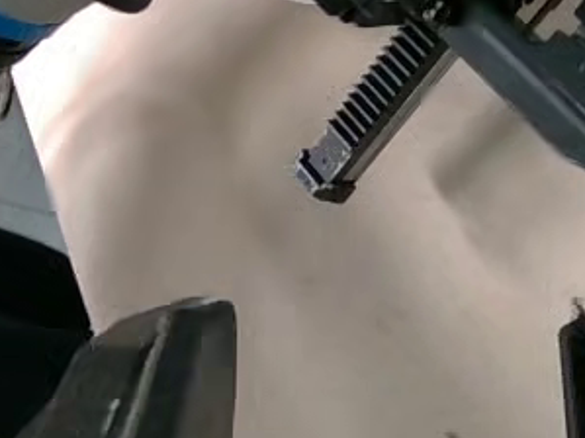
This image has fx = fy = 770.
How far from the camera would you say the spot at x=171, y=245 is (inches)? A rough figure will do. about 11 in
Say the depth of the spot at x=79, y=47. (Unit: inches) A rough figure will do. about 14 in
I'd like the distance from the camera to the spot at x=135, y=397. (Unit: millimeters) about 69 mm
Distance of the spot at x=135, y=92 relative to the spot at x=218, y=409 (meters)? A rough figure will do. about 0.24 m
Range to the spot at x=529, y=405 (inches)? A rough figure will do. about 6 in
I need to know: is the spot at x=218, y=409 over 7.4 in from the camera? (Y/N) N
